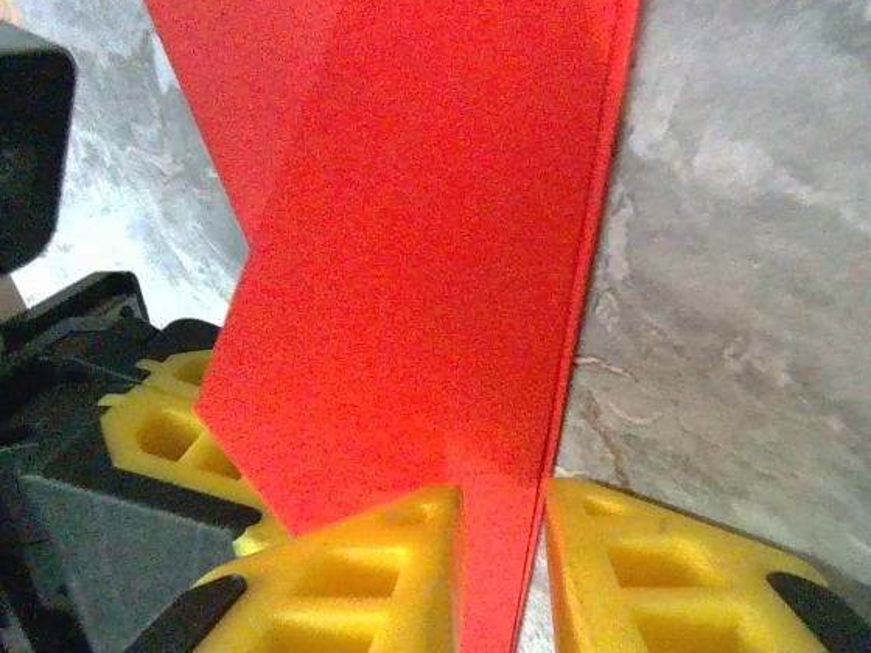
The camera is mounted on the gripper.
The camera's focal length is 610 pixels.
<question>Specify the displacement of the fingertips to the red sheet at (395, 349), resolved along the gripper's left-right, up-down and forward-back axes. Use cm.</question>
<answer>To get to the red sheet at (395, 349): 1.8 cm left, 2.0 cm up and 1.5 cm forward.</answer>
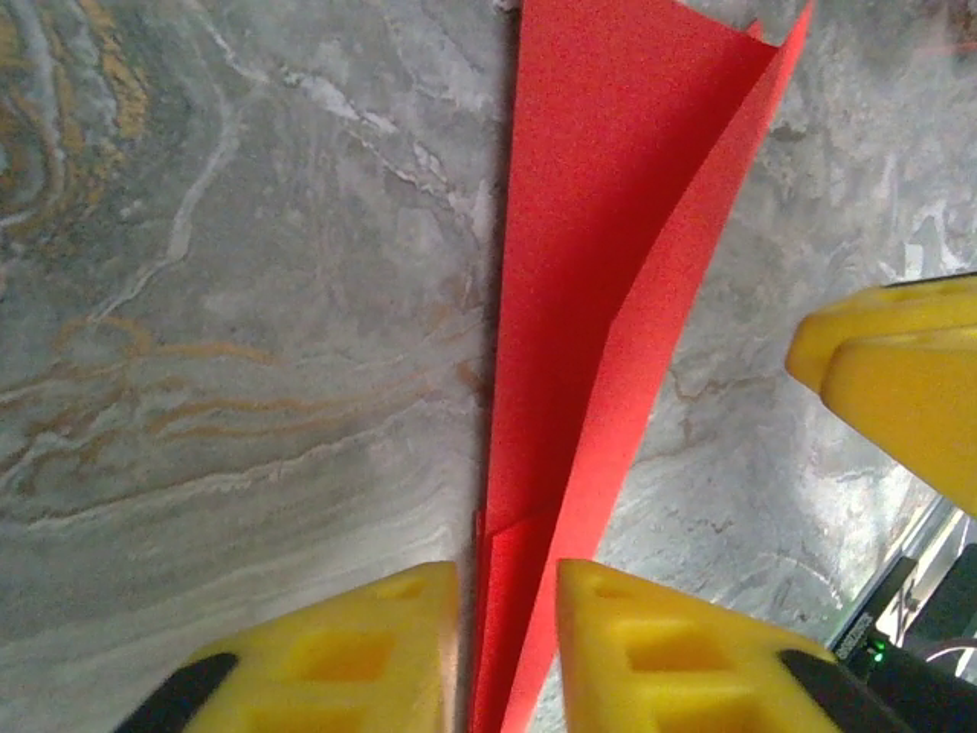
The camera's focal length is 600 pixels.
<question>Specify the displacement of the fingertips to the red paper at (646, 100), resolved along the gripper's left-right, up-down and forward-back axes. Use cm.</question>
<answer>To get to the red paper at (646, 100): 2.8 cm right, 6.9 cm up and 6.3 cm forward.</answer>
